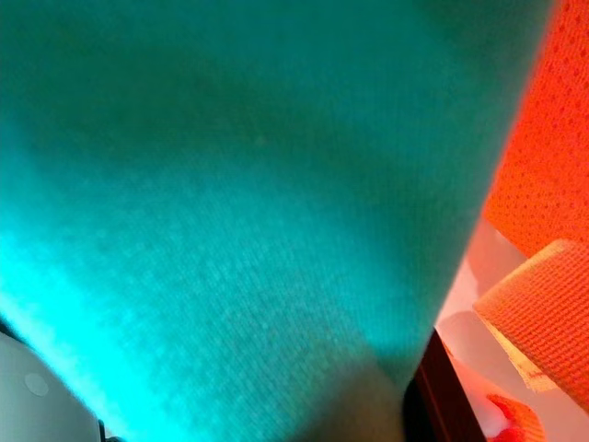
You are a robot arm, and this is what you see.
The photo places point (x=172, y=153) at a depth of 5 cm.
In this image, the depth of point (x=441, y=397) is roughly 6 cm.
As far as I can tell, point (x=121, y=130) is 5 cm from the camera.
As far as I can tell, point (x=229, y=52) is 5 cm from the camera.
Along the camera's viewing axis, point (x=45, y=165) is 4 cm out.
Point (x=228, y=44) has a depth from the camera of 5 cm.
